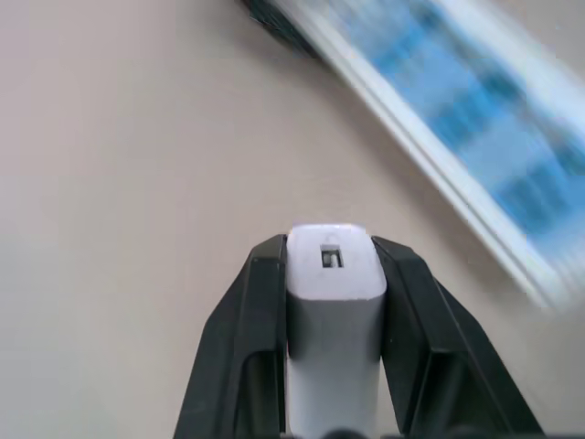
Input: Can you tell me which is farther away, the spot at pixel x=526, y=155 or the white charger at x=334, y=311?
[A] the white charger at x=334, y=311 [B] the spot at pixel x=526, y=155
Output: [B] the spot at pixel x=526, y=155
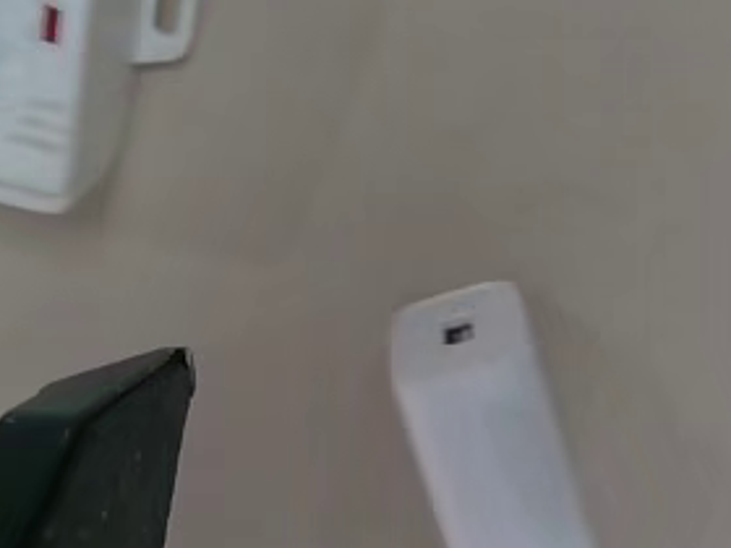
Input: Can you tell me which is farther away, the spot at pixel x=32, y=137 or the spot at pixel x=664, y=350?
[A] the spot at pixel x=32, y=137 [B] the spot at pixel x=664, y=350
Output: [B] the spot at pixel x=664, y=350
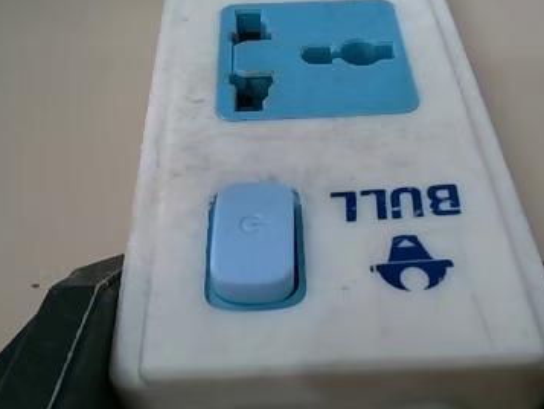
Input: Can you tell me which is farther away, the spot at pixel x=273, y=60 or the blue switch at x=252, y=247?
[A] the blue switch at x=252, y=247 [B] the spot at pixel x=273, y=60
Output: [B] the spot at pixel x=273, y=60
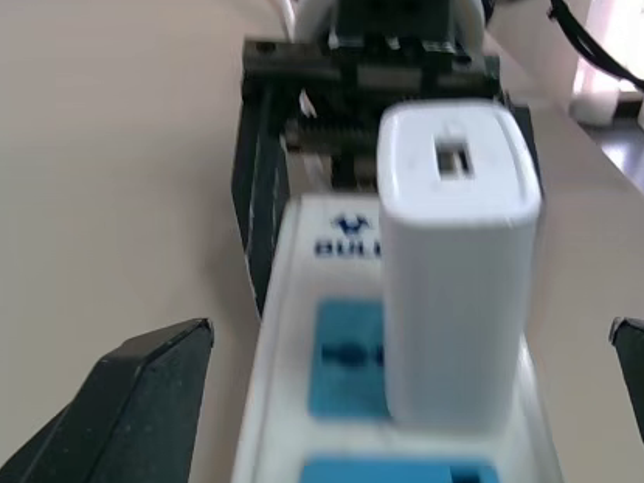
Input: Can you tell me which is farther away, the white charger at x=460, y=253 or the spot at pixel x=334, y=277?
[A] the spot at pixel x=334, y=277 [B] the white charger at x=460, y=253
Output: [A] the spot at pixel x=334, y=277
